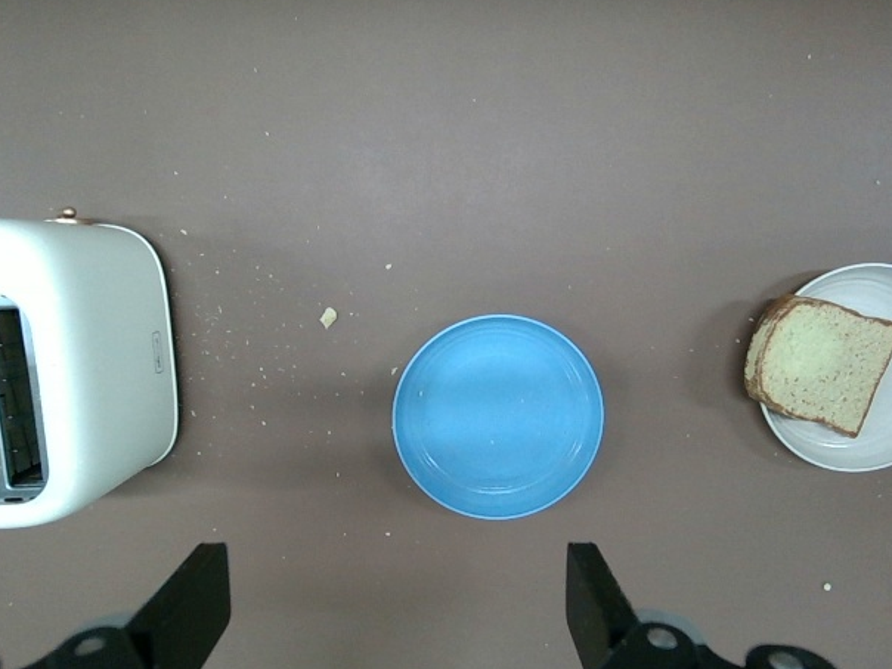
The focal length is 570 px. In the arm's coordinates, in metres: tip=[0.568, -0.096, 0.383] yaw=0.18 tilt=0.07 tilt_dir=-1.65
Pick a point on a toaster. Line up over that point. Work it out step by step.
Toaster: pixel (84, 371)
Where the gripper would land: (432, 342)
Gap right in the image: about -0.246 m
Gap up in the image: about 0.006 m (as if seen from straight overhead; perspective puts the point's pixel below the landing spot)
Image right, in the arm's axes = (cos(yaw), sin(yaw)) = (cos(0.18), sin(0.18)) = (0.984, 0.179)
Image up, in the arm's axes = (-sin(yaw), cos(yaw)) = (-0.179, 0.984)
Move = gap right * image right + gap up * image up = -0.246 * (0.984, 0.179) + 0.006 * (-0.179, 0.984) = (-0.243, -0.038) m
New position = tip + move = (0.568, -0.096) + (-0.243, -0.038) = (0.325, -0.134) m
Length of the move = sqrt((-0.243)^2 + (-0.038)^2) = 0.246 m
Lined up before the move (within 0.02 m)? 0.246 >= 0.02, so no
